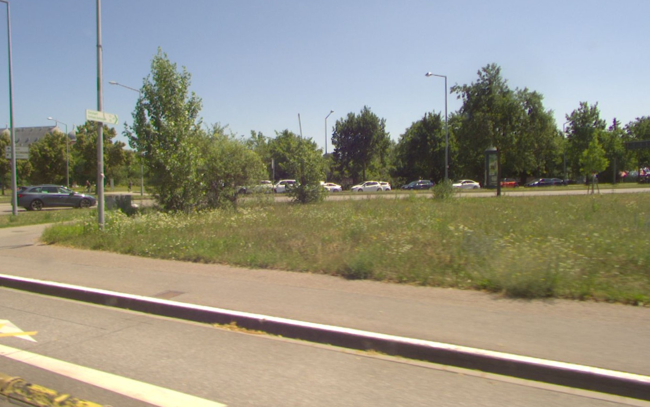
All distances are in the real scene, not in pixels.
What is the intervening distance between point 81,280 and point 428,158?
63789 millimetres

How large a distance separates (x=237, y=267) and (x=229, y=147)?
1205 cm

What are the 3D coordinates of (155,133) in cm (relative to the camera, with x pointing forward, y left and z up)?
(1714, 623, 248)

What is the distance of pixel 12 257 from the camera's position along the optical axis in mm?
9242

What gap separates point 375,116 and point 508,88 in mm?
22965

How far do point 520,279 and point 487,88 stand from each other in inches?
1503

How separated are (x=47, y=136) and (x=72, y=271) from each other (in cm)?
6926

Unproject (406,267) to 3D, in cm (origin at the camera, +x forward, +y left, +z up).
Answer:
(700, -115, -87)

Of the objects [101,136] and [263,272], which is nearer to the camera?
[263,272]

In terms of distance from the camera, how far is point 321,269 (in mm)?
7485

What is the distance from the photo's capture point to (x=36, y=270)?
795cm

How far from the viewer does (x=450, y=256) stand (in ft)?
25.1

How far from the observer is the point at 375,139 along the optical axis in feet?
205

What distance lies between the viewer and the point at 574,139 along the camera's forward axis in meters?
77.8

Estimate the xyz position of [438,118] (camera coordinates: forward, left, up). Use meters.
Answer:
(67.64, -15.56, 11.32)

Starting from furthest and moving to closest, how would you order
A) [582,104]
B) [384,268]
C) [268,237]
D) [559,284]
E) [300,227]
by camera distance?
[582,104]
[300,227]
[268,237]
[384,268]
[559,284]

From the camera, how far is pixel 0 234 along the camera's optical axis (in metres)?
14.0

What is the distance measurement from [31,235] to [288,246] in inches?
344

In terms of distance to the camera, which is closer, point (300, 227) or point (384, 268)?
point (384, 268)

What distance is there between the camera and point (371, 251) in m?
8.49

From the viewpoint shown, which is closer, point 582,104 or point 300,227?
point 300,227

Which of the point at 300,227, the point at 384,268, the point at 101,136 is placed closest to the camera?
the point at 384,268

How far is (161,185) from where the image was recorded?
1755cm
